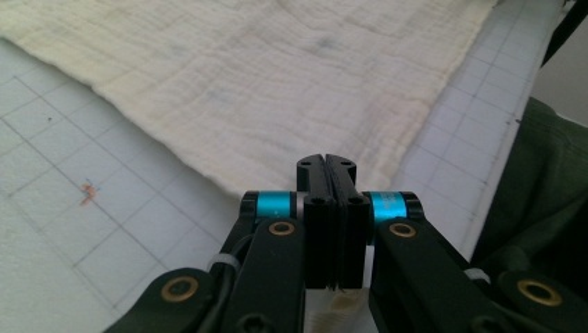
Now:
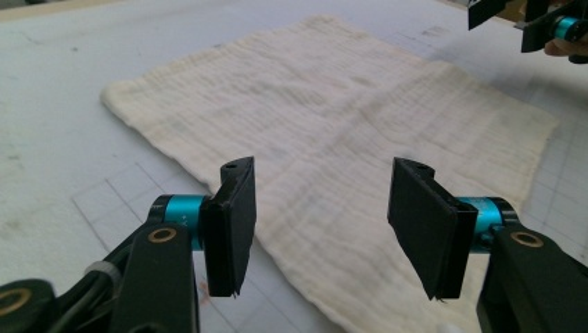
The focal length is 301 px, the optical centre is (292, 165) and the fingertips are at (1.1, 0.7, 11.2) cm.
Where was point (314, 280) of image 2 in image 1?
[213, 159]
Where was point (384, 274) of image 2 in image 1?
[287, 146]
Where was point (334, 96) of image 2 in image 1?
out of view
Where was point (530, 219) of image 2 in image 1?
[457, 90]
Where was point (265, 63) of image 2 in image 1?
out of view
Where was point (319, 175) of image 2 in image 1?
[222, 69]
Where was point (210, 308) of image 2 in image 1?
[92, 207]
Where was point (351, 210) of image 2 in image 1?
[256, 97]
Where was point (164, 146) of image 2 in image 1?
[41, 52]
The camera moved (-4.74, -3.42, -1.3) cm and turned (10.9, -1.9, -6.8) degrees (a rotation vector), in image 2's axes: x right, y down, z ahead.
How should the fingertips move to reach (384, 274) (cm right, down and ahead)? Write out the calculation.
Match in image 1: (287, 146)
Lens distortion: small
Corrected for the turn = (287, 146) rotated by (-10.9, 1.9, 6.8) degrees = (296, 203)
Shift in x = 296 - 384 = -88 px
Pixels from centre = 296 - 292 = 4 px
Depth = (focal length · move right - pixels from centre · move ahead) / shift = (301 · (-4.74) - 4 · (-1.3)) / (-88) = (-1426.74 - (-5.2)) / (-88) = -1421.54 / (-88) = 16.2 cm
Right of the camera = (x - centre x) · depth / focal length = (384 - 292) · 16.2 / 301 = 5.0 cm
Down from the camera = (y - centre y) · depth / focal length = (274 - 165) · 16.2 / 301 = 5.9 cm
Offset = (right, down, depth) - fingertips = (5.0, 5.9, 16.2) - (1.1, 0.7, 11.2) = (3.9, 5.2, 5.0) cm
Between the fingers? no
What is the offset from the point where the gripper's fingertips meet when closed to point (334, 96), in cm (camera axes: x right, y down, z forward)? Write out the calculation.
Match in image 1: out of view, so can't triangulate
Depth ≈ 27.7 cm
Right of the camera = (x - centre x) · depth / focal length = (334 - 292) · 27.7 / 301 = 3.9 cm
Down from the camera = (y - centre y) · depth / focal length = (96 - 165) · 27.7 / 301 = -6.3 cm
Offset = (right, down, depth) - fingertips = (3.9, -6.3, 27.7) - (1.1, 0.7, 11.2) = (2.8, -7.0, 16.5) cm
Between the fingers? no
